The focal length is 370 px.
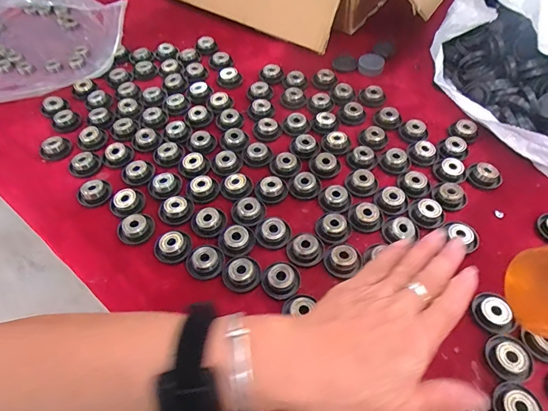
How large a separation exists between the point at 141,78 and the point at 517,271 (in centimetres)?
47.0

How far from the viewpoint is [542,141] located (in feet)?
1.22

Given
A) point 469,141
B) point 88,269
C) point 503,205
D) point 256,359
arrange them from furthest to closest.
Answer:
1. point 469,141
2. point 503,205
3. point 88,269
4. point 256,359

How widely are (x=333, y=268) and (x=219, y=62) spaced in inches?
12.99

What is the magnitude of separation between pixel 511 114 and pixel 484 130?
0.03 metres

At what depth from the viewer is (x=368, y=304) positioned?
0.24 metres

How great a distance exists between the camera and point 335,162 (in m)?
0.39

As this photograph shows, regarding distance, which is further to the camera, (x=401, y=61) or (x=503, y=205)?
(x=401, y=61)

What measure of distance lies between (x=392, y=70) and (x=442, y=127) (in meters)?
0.11

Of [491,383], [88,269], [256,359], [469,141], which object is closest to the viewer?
[256,359]

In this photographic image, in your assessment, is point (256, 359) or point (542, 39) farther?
point (542, 39)

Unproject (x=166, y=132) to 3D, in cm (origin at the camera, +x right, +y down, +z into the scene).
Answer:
(-12.2, -8.2, 42.1)

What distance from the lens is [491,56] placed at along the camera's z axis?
434 mm

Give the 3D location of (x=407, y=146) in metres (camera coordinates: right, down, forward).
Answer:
(0.150, -0.066, 0.417)

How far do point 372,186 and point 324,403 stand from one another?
8.73 inches

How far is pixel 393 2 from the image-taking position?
60.2 centimetres

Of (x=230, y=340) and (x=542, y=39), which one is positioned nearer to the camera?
(x=230, y=340)

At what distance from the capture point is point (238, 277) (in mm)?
313

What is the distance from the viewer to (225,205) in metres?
0.37

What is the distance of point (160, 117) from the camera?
0.44 meters

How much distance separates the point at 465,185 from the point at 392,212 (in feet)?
0.29

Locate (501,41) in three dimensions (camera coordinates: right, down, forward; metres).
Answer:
(0.263, -0.189, 0.430)

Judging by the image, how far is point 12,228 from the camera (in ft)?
4.49
